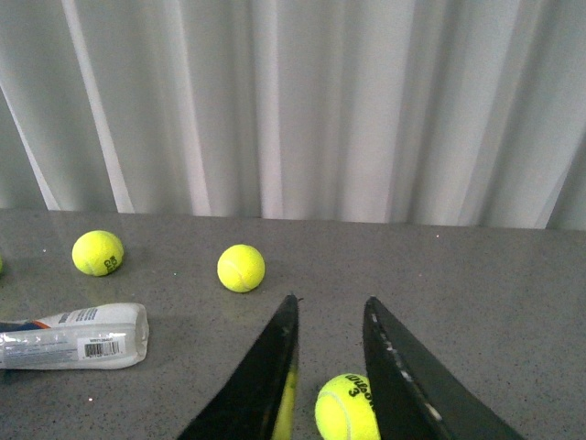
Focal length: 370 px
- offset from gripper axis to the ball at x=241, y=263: Left 8.0 cm and down 22.3 cm.
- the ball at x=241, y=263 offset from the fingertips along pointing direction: 32.5 cm.
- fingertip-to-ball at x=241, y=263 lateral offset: Left 8.0 cm.
